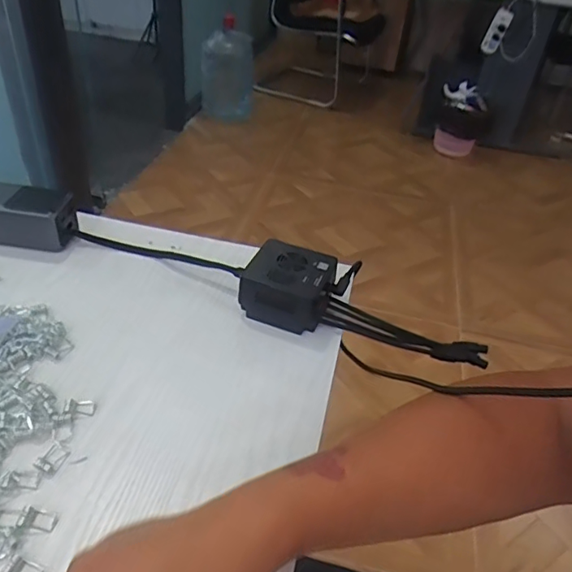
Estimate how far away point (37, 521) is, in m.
0.344
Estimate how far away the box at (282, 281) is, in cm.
51.5
